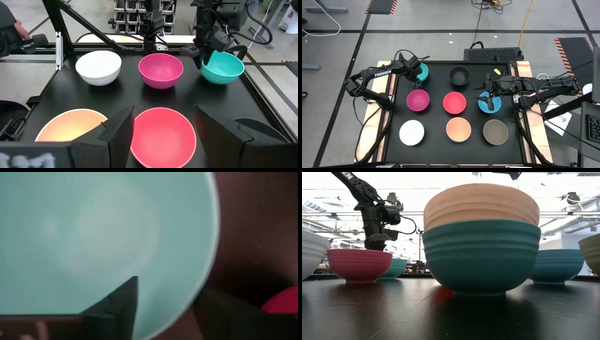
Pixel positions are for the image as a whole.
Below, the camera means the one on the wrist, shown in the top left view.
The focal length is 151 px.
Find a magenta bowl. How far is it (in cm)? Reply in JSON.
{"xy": [160, 70], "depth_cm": 55.7}
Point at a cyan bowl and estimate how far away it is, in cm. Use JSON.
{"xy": [225, 69], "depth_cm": 56.3}
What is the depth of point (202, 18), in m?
0.43
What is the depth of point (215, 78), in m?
0.49
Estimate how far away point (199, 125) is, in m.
0.10
